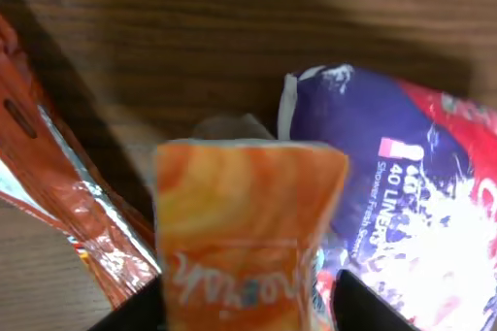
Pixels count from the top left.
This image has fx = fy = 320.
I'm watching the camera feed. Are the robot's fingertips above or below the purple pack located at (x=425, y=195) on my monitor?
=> Below
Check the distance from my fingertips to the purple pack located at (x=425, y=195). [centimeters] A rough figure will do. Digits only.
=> 7
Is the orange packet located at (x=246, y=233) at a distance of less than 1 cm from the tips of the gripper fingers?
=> Nope
